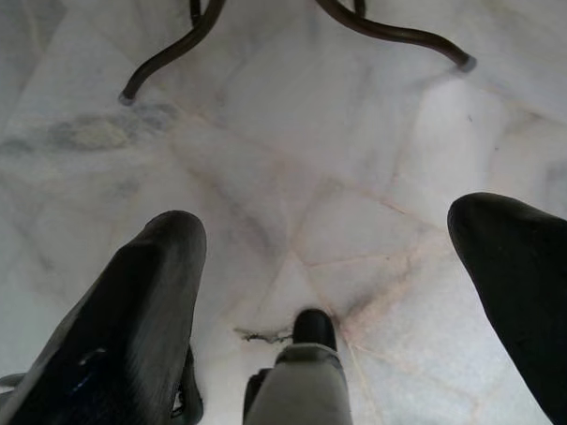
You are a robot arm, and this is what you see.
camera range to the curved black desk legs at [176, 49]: 610 millimeters
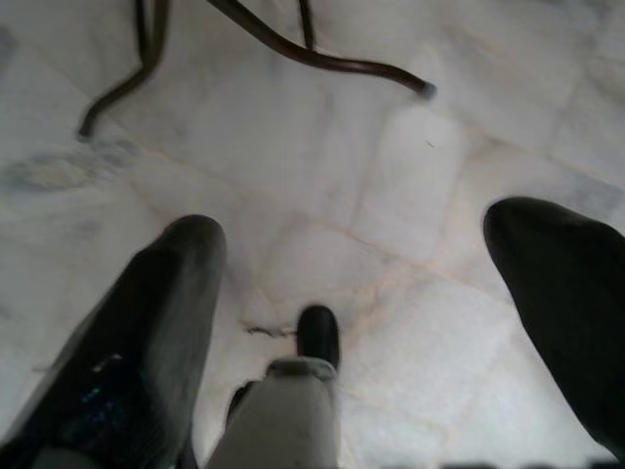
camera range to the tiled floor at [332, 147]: 693 millimeters
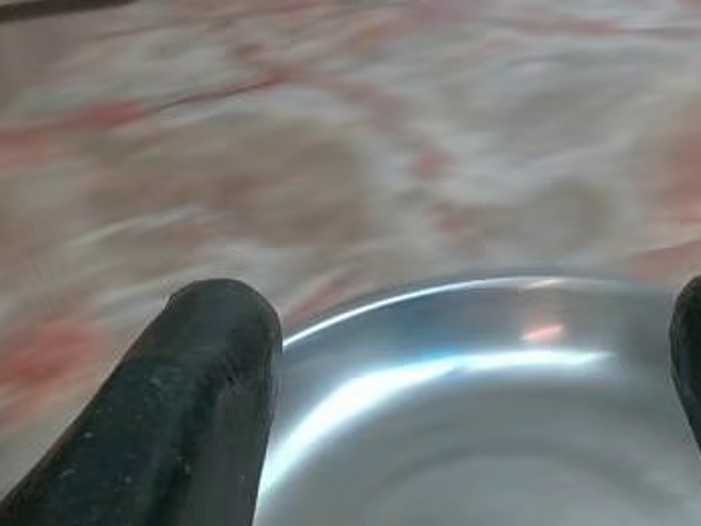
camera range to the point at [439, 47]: 583 millimeters
